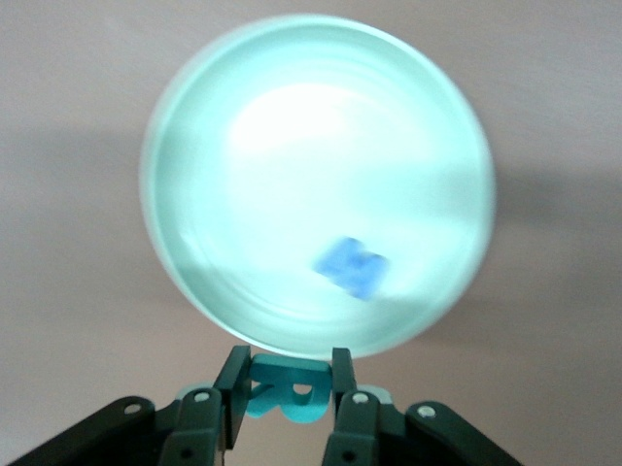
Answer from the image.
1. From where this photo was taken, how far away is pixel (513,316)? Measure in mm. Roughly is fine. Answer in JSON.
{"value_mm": 248}
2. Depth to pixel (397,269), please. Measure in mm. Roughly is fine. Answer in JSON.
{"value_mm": 242}
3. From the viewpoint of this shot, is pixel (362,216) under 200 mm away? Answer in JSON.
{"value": false}
